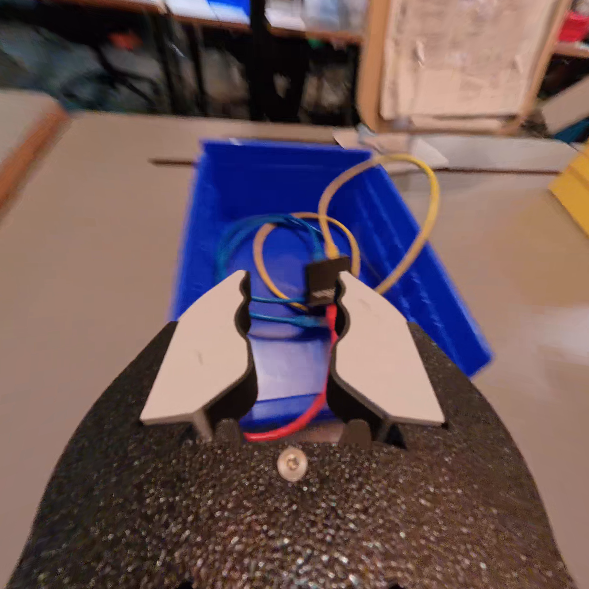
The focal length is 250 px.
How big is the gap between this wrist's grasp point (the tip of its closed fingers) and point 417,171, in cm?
50.8

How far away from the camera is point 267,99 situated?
5.604ft

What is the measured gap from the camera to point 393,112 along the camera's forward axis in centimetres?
37.0

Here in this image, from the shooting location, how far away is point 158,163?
417 millimetres

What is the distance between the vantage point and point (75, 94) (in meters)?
1.910

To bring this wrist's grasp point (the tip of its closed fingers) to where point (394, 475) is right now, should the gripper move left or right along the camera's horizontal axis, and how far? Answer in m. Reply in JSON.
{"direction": "right", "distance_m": 0.020}

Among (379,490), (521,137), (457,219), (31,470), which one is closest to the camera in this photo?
(379,490)

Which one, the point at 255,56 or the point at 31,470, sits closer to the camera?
the point at 31,470

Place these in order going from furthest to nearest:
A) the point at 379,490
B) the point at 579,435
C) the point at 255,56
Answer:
the point at 255,56
the point at 579,435
the point at 379,490

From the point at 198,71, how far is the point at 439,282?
2009 mm

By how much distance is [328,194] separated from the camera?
1.089ft

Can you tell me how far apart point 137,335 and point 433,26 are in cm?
54.7

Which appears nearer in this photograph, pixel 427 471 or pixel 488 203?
pixel 427 471

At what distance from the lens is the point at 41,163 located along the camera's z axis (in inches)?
14.86

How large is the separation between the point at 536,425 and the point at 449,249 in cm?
24.5

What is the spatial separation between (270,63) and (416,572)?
200.3 cm

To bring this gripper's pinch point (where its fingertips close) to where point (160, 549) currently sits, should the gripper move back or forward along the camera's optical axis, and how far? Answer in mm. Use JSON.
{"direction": "back", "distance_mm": 104}

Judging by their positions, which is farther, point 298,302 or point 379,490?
point 298,302

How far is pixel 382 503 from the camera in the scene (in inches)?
1.73

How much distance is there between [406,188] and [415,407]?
1.642 feet

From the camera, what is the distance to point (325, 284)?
25.8cm

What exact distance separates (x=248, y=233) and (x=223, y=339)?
279mm

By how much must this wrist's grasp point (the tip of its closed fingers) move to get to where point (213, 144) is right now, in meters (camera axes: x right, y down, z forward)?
(-0.092, -0.161, 0.140)

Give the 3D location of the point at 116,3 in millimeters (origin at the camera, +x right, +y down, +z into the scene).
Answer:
(-731, -1192, 1014)

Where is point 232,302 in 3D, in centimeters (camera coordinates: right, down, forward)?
(-2.5, 0.3, 10.1)

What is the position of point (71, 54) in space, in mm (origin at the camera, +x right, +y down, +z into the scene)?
(-2111, -2274, 2344)

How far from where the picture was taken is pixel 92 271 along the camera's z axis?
0.285 meters
